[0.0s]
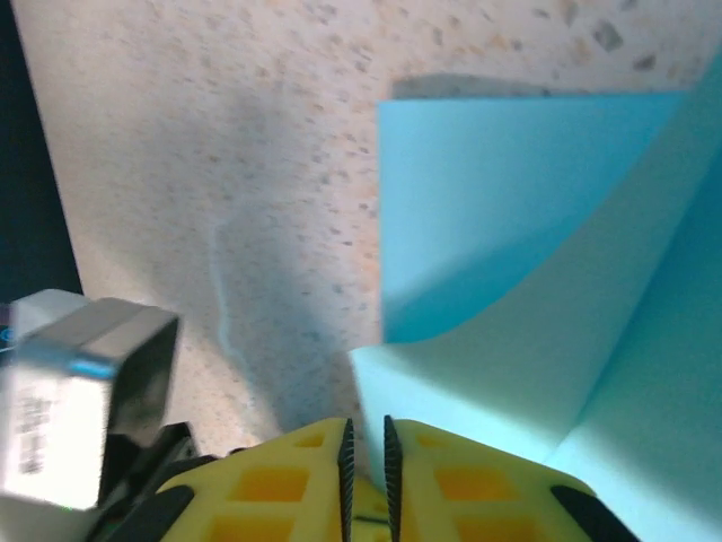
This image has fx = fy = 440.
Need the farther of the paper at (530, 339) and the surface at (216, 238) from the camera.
surface at (216, 238)
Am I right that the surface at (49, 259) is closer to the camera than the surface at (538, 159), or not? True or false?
false
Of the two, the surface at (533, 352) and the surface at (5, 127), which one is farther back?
surface at (5, 127)
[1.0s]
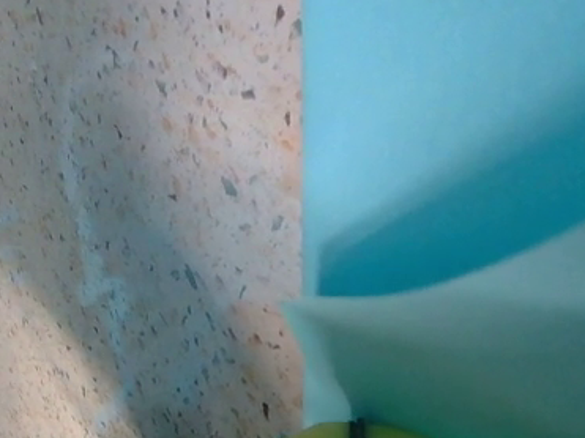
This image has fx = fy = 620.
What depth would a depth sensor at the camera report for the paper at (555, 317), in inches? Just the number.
2.4
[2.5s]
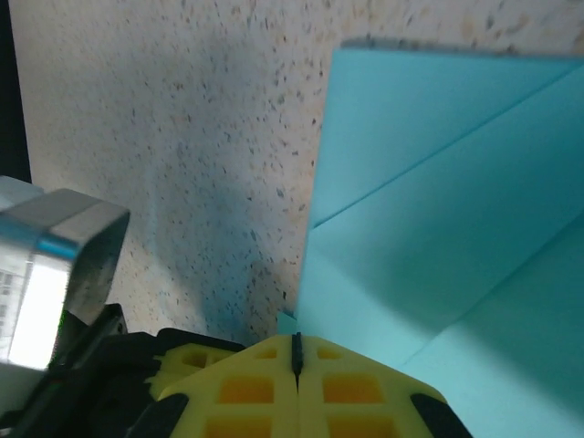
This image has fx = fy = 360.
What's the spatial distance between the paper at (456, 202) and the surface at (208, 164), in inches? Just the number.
4.8
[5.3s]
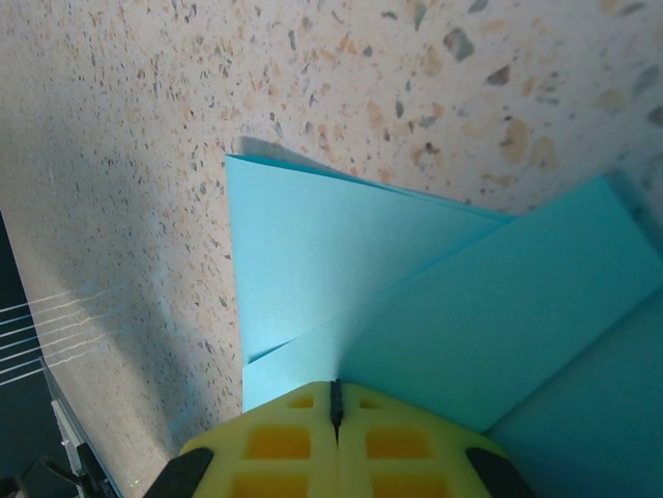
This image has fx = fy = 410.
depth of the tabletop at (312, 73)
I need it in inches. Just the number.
3.0
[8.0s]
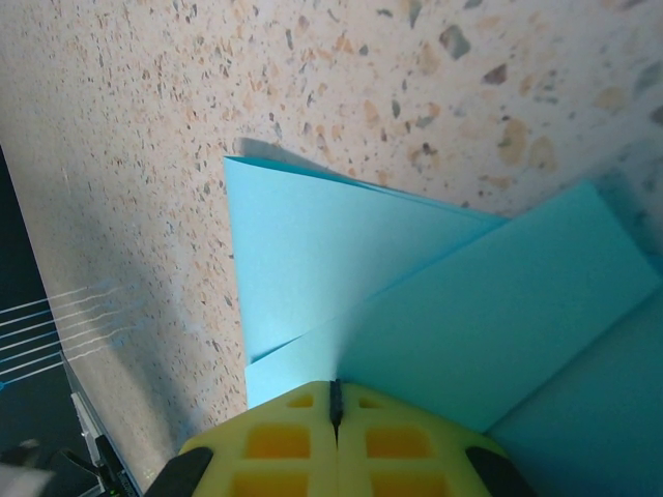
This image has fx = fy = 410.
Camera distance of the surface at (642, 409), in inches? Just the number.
1.9
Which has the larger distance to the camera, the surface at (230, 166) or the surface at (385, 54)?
surface at (230, 166)
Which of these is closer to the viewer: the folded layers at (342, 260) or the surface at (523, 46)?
surface at (523, 46)
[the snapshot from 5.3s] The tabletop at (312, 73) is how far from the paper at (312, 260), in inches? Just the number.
1.5
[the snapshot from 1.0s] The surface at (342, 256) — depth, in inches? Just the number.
3.4
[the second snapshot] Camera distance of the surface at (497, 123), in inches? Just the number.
2.5
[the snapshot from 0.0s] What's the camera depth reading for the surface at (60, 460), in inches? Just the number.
4.4
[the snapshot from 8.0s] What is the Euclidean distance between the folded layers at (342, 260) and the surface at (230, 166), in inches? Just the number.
1.6
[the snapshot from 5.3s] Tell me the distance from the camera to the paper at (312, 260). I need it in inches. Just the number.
3.5
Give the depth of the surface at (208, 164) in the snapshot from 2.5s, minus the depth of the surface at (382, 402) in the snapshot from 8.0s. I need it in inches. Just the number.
3.9
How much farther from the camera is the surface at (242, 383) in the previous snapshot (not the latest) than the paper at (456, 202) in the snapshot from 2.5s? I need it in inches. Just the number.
1.5
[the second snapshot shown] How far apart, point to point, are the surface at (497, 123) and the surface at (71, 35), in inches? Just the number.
4.1
